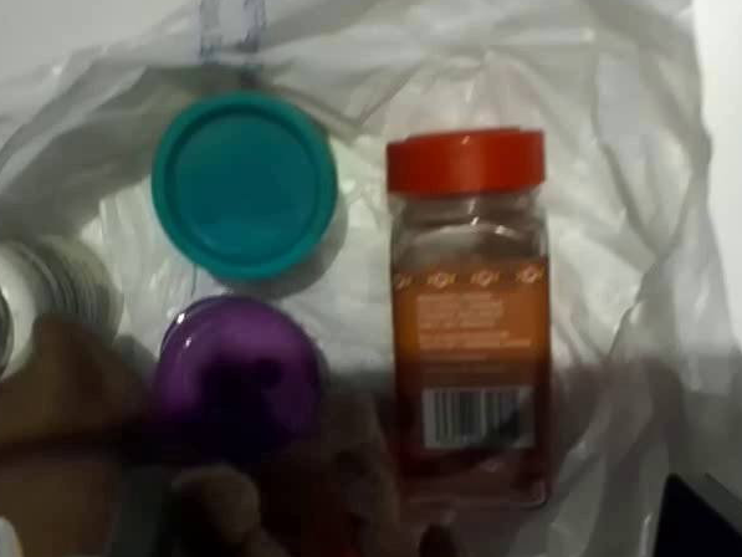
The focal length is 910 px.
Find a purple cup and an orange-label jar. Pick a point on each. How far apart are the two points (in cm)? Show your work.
Purple cup: pixel (239, 368), depth ≈ 26.0 cm
Orange-label jar: pixel (474, 337), depth ≈ 24.8 cm
Gap across the image ≈ 6.5 cm
Depth gap = 26.0 − 24.8 = 1.2 cm
Total distance = √(gap across the image² + depth gap²) = √(6.5² + 1.2²) = 6.6 cm
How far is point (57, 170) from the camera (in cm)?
27.8
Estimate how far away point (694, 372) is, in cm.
25.8
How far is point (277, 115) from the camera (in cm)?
23.9
